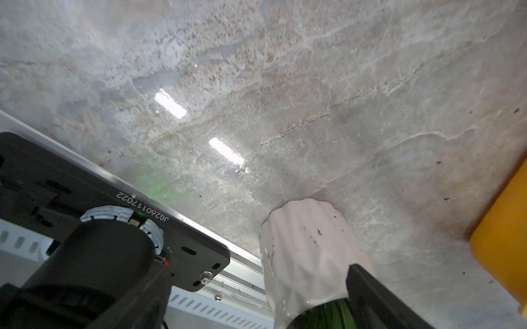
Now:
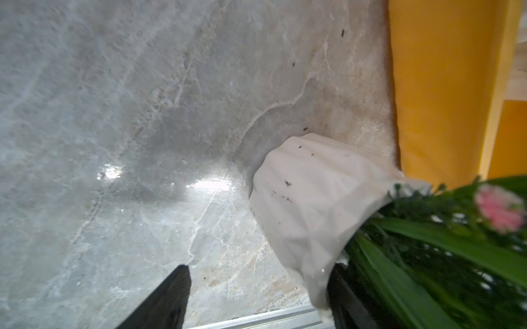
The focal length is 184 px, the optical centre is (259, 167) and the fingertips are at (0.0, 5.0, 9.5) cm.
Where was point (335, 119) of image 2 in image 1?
[460, 169]
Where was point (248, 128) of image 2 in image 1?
[409, 138]
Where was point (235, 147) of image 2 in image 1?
[392, 145]
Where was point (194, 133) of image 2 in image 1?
[380, 119]
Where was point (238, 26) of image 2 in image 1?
[464, 65]
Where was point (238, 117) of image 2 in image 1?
[410, 126]
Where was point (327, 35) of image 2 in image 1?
[505, 106]
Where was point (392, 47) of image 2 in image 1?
out of view
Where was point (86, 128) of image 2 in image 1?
[334, 75]
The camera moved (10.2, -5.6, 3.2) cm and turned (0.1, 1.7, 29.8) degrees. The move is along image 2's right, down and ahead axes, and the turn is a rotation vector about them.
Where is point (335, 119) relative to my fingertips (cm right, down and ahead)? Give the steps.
Same point in image 1: (460, 169)
Lens distortion: small
With the camera's turn undone = (460, 169) rotated by (-0.1, -1.7, -29.8) degrees = (424, 73)
Shift in x = 424 - 335 = 89 px
Pixels from centre = 424 - 259 = 165 px
Depth = (focal length * move right - pixels from centre * move ahead) / shift = (184 * 10.2 - 165 * 3.2) / 89 = (1876.8 - 528) / 89 = 1348.8 / 89 = 15.2 cm
Right of the camera ≈ 6.2 cm
Down from the camera ≈ -3.7 cm
From the fingertips = (right, down, depth) - fingertips = (6.2, -3.7, 15.2) - (0.0, 5.0, 9.5) = (6.2, -8.7, 5.7) cm
Between the fingers? no
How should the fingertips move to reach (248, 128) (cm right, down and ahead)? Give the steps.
Same point in image 1: (409, 138)
Lens distortion: small
With the camera's turn undone = (409, 138) rotated by (-0.1, -1.7, -29.8) degrees = (367, 71)
Shift in x = 367 - 248 = 119 px
Pixels from centre = 367 - 259 = 108 px
Depth = (focal length * move right - pixels from centre * move ahead) / shift = (184 * 10.2 - 108 * 3.2) / 119 = (1876.8 - 345.6) / 119 = 1531.2 / 119 = 12.9 cm
Right of the camera ≈ -0.8 cm
Down from the camera ≈ -2.5 cm
From the fingertips = (right, down, depth) - fingertips = (-0.8, -2.5, 12.9) - (0.0, 5.0, 9.5) = (-0.8, -7.5, 3.4) cm
Between the fingers? no
